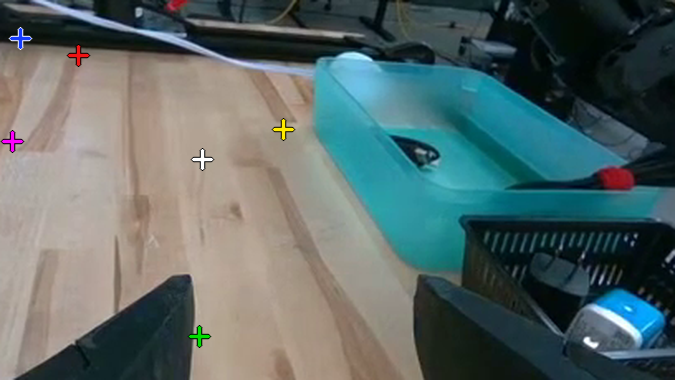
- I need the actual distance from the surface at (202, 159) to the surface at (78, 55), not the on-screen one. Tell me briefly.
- Straight line: 270mm.
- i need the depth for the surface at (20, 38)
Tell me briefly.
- 593mm from the camera.
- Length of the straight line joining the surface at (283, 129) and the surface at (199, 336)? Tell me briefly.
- About 284mm, straight-line.
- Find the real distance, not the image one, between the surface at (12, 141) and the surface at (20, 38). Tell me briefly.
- About 263mm apart.
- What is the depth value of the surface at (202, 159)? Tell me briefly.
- I'd estimate 440mm.
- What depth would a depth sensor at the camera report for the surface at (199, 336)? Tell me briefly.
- Depth: 273mm.
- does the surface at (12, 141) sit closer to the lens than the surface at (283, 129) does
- Yep.
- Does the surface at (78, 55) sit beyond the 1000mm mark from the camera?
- Nope.
